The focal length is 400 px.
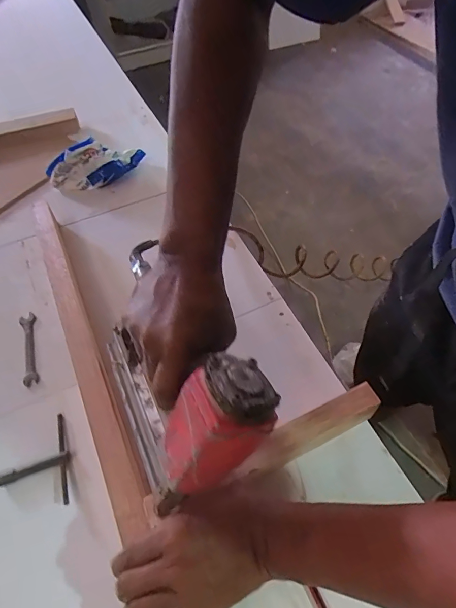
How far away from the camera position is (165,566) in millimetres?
310

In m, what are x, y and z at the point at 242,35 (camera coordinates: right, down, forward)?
(0.012, -0.225, 0.332)

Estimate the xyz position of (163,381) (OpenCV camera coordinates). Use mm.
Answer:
(-52, 62, 318)

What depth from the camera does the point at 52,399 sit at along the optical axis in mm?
497

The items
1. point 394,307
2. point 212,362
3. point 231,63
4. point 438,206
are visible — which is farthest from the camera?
point 438,206

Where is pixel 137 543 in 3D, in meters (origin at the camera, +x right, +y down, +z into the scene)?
(-0.076, 0.200, 0.331)

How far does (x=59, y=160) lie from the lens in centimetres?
70.0

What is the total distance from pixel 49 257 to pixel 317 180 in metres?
1.62

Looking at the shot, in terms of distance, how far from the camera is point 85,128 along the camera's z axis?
2.798 ft

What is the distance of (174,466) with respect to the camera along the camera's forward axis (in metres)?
0.30

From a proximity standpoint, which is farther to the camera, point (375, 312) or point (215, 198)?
point (375, 312)

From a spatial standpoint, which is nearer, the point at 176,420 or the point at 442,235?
the point at 176,420

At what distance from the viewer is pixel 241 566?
0.31 metres

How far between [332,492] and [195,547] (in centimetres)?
17.4

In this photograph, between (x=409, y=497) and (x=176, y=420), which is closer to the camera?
(x=176, y=420)

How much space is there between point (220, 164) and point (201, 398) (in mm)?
206

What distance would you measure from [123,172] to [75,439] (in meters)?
0.50

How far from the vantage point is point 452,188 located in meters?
0.31

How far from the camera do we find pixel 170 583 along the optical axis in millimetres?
305

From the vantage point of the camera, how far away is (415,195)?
1858 millimetres

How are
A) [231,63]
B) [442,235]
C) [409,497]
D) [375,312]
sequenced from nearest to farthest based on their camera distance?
[231,63] < [409,497] < [442,235] < [375,312]

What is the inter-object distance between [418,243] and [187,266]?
411 millimetres

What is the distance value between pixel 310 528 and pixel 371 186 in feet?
6.11
